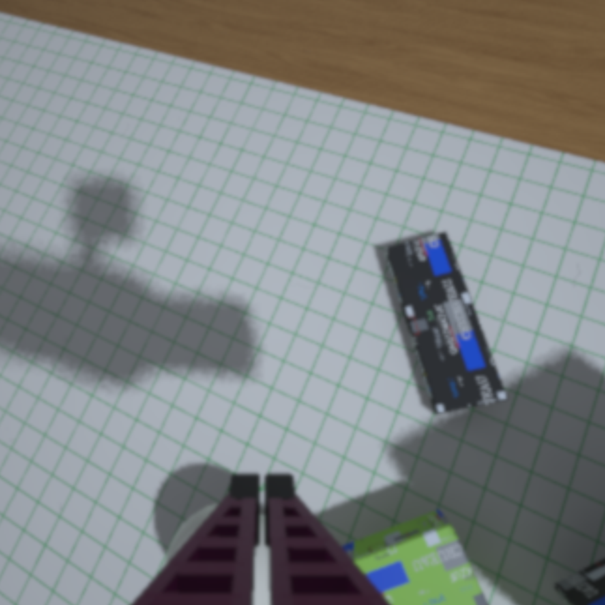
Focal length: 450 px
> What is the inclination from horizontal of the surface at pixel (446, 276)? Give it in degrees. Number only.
0
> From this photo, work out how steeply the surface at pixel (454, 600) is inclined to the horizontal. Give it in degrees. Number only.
0
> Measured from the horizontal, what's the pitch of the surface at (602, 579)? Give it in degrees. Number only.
90
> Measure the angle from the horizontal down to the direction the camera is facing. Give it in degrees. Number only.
75
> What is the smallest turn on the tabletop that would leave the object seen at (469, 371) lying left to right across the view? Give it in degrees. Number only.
77
